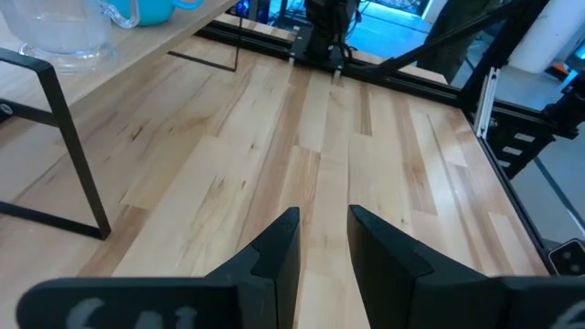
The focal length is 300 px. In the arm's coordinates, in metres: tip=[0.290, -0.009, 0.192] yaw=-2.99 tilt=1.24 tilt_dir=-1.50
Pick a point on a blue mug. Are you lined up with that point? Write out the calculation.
Blue mug: pixel (159, 14)
Where the gripper would land if it went straight down: below the image
Gap right in the image ~ -0.152 m
Gap up in the image ~ 0.264 m
Image right, in the arm's axes = (cos(yaw), sin(yaw)) = (cos(-2.99), sin(-2.99)) = (-0.989, -0.151)
Image up, in the arm's axes = (-sin(yaw), cos(yaw)) = (0.151, -0.989)
Move = gap right * image right + gap up * image up = -0.152 * (-0.989, -0.151) + 0.264 * (0.151, -0.989) = (0.190, -0.238) m
New position = tip + move = (0.290, -0.009) + (0.190, -0.238) = (0.480, -0.247) m
Length of the move = sqrt(0.190**2 + (-0.238)**2) = 0.305 m
Lined up (within 0.02 m)? 0.305 >= 0.02, so no
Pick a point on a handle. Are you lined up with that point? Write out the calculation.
Handle: pixel (124, 23)
Where the gripper would land if it went straight down: below the image
Gap right in the image ~ -0.142 m
Gap up in the image ~ 0.165 m
Image right, in the arm's axes = (cos(yaw), sin(yaw)) = (cos(-2.99), sin(-2.99)) = (-0.989, -0.151)
Image up, in the arm's axes = (-sin(yaw), cos(yaw)) = (0.151, -0.989)
Move = gap right * image right + gap up * image up = -0.142 * (-0.989, -0.151) + 0.165 * (0.151, -0.989) = (0.165, -0.142) m
New position = tip + move = (0.290, -0.009) + (0.165, -0.142) = (0.455, -0.151) m
Length of the move = sqrt(0.165**2 + (-0.142)**2) = 0.218 m
Lined up (within 0.02 m)? 0.218 >= 0.02, so no
